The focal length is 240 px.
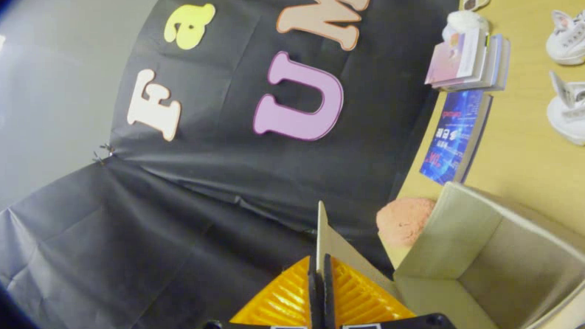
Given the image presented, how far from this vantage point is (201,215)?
2.527 ft

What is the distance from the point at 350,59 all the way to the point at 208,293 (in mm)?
935

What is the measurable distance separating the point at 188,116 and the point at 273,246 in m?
0.638

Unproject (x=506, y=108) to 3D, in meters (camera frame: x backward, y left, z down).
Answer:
(-0.363, -0.464, -0.147)

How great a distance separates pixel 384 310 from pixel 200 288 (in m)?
0.593

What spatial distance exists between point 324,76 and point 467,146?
21.33 inches

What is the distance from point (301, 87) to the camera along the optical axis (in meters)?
0.806

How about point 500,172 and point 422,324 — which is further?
point 500,172

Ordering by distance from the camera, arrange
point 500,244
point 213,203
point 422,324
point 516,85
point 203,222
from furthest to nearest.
1. point 213,203
2. point 203,222
3. point 516,85
4. point 500,244
5. point 422,324

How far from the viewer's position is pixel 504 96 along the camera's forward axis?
0.373m

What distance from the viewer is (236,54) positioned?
0.799 metres

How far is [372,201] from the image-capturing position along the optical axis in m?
0.881

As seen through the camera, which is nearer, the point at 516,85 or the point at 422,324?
the point at 422,324

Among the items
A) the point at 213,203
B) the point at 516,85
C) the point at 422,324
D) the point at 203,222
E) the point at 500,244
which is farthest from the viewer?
the point at 213,203

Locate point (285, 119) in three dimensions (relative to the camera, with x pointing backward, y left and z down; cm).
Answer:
(-84.3, 2.5, -18.1)

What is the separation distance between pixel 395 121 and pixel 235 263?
0.755m

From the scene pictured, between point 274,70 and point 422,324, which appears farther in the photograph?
point 274,70

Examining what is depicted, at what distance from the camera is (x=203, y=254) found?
62.4cm

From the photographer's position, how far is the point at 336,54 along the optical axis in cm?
76.1

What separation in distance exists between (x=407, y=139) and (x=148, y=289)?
98.2 centimetres

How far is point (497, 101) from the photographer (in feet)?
1.295

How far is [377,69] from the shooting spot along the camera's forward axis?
759 mm

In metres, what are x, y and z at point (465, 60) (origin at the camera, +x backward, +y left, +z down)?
(-0.418, -0.406, -0.294)
